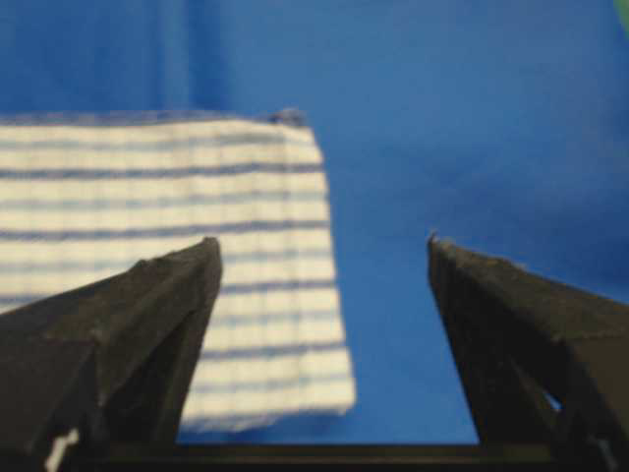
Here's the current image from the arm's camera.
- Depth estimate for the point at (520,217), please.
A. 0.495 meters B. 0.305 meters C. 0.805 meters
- B
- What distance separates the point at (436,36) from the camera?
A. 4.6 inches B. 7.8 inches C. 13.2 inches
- C
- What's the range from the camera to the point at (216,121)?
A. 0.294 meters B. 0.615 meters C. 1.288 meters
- A
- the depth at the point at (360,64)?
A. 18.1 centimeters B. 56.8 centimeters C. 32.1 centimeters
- C
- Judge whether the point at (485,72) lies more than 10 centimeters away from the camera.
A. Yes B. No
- A
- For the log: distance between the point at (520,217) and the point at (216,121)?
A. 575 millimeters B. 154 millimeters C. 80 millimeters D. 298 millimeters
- B
